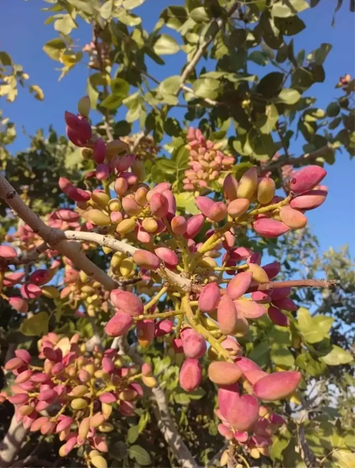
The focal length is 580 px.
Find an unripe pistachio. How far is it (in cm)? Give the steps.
Location: (277, 385)
Endpoints: (254, 393), (301, 376)
Span in pixels = sqrt((301 - 254)^2 + (393 - 376)^2) = 50 px
Actual span: about 2.8 cm
Depth = focal length * actual span / span in pixels = 580 * 2.8 / 50 = 32.5 cm
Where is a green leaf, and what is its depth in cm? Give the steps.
Location: (313, 325)
Endpoints: (297, 315), (327, 335)
Span in pixels = sqrt((327 - 297)^2 + (335 - 315)^2) = 36 px
Actual span: about 4.2 cm
Depth = focal length * actual span / span in pixels = 580 * 4.2 / 36 = 67.7 cm
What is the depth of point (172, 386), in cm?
82.5
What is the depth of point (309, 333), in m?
0.684
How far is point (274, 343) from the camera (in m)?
0.663
